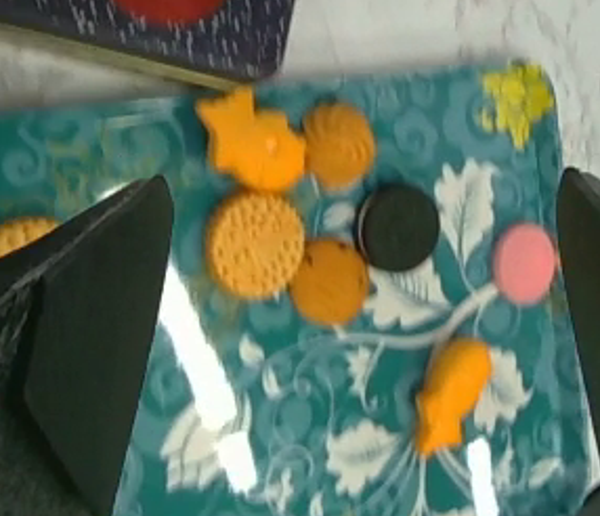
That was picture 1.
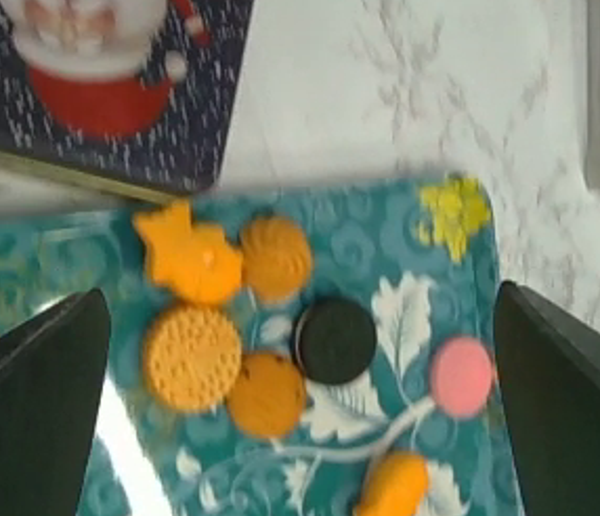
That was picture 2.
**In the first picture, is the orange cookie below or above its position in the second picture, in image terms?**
above

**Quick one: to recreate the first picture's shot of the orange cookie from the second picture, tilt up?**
no

